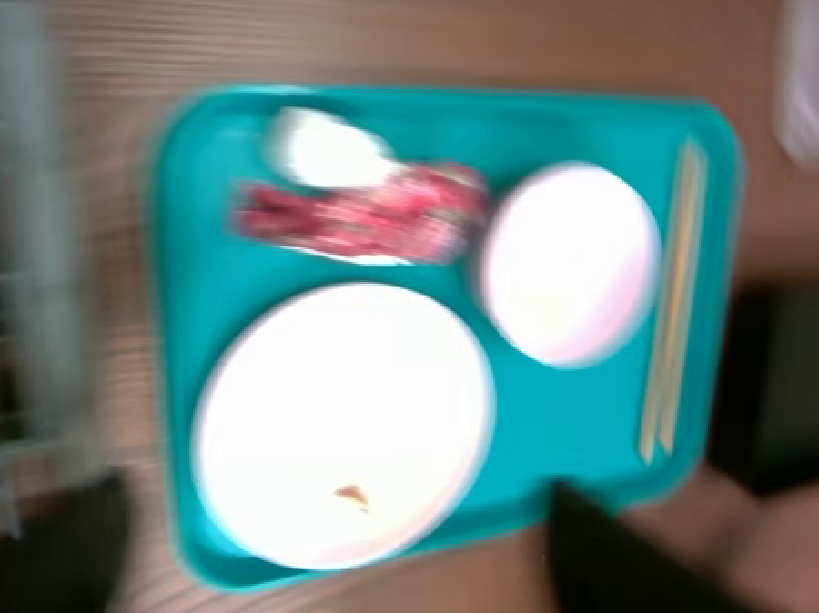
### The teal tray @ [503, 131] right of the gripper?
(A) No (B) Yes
(B)

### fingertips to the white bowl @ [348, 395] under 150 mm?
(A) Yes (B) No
(B)

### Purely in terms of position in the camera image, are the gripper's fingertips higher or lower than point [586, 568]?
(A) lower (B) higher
(B)

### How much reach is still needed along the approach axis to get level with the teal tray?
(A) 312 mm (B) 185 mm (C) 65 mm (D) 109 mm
(A)

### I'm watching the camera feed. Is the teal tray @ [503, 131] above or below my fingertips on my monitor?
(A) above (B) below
(A)

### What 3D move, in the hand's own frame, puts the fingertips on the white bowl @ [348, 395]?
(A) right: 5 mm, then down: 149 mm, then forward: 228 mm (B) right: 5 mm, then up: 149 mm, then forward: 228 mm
(A)

